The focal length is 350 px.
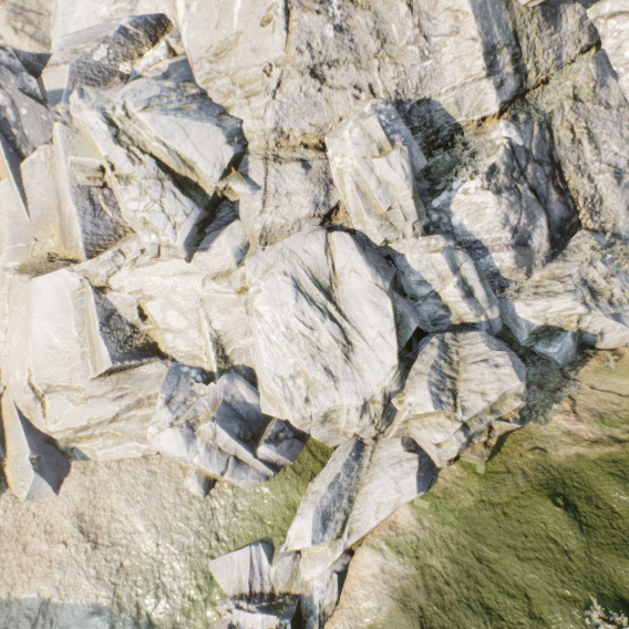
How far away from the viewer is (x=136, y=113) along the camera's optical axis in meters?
11.0

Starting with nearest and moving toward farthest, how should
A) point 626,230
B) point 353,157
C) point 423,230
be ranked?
point 353,157 → point 423,230 → point 626,230

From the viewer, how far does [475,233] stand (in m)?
11.3

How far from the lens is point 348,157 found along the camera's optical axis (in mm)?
10305

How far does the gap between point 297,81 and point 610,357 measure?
12.7m

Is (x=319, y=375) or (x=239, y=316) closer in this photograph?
(x=319, y=375)

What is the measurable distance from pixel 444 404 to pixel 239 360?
694 centimetres

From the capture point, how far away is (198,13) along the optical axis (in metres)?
11.9

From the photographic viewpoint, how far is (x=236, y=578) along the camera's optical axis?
10.8 metres

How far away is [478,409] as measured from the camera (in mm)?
9111

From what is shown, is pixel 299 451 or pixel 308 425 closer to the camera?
pixel 308 425

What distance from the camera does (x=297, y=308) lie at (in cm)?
1095

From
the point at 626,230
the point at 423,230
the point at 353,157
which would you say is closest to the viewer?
the point at 353,157

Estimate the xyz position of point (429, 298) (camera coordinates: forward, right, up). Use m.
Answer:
(11.20, 3.65, 0.51)

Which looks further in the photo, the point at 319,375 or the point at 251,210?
the point at 251,210

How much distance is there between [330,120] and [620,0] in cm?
927

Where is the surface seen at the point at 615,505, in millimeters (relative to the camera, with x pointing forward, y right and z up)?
(8371, 7157, -4547)

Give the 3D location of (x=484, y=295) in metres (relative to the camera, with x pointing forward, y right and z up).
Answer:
(11.06, 5.35, 0.61)

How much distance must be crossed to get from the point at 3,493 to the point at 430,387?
15.6 meters

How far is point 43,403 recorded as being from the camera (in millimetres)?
13410

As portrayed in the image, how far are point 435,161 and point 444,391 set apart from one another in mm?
7248

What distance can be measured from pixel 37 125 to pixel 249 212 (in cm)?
863

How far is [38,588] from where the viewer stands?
11.7m
